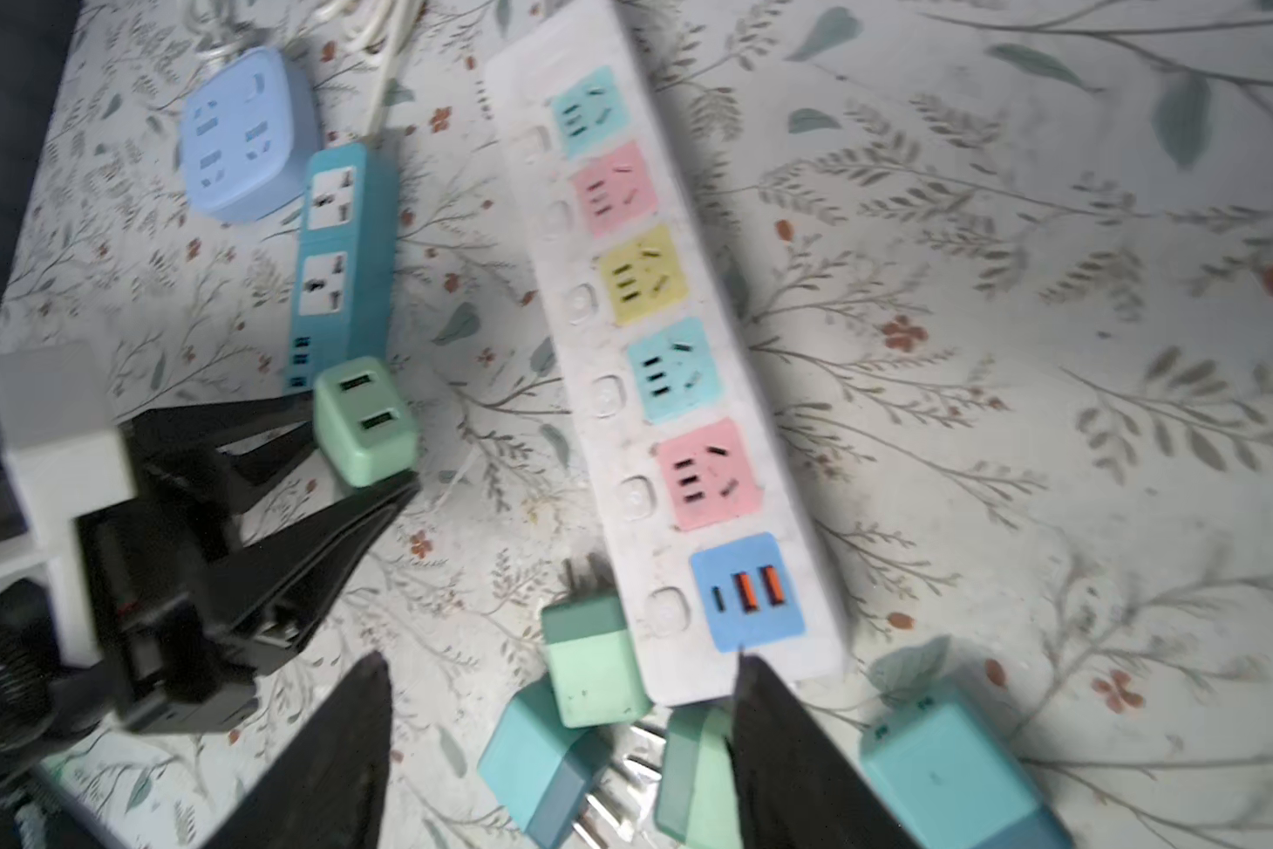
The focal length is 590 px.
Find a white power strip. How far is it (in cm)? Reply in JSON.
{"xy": [717, 556], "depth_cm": 22.5}
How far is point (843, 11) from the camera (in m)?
0.27
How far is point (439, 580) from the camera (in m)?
0.31
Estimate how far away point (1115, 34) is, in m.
0.22
